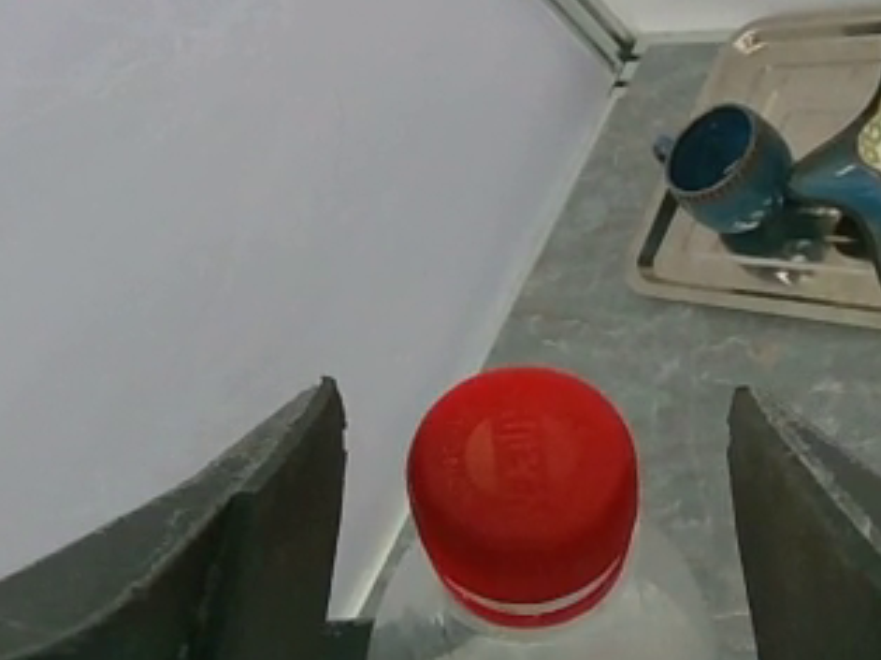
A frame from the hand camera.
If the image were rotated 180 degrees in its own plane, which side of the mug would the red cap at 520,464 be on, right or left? right
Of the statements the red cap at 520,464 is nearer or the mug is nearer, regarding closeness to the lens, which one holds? the red cap is nearer
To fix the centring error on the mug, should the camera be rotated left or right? right
